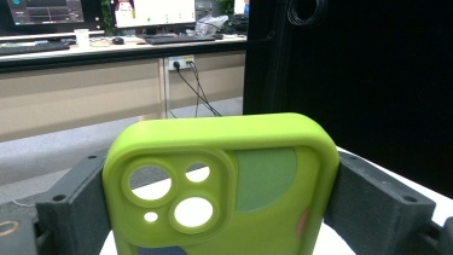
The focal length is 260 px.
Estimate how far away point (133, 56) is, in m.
1.029
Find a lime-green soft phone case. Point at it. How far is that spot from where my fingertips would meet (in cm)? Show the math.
Where the fingertips would meet: pixel (218, 162), depth ≈ 11.4 cm
Lime-green soft phone case: pixel (215, 232), depth ≈ 9.0 cm
Ahead = object depth - fingertip depth = 9.0 - 11.4 = -2.4 cm
Right of the fingertips ≈ -0.3 cm
Down from the fingertips ≈ 2.3 cm
Straight-line distance = √(ahead² + right² + down²) = √((-2.4)² + (-0.3)² + 2.3²) = 3.3 cm
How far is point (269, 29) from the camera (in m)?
1.294
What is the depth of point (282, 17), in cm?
123.5
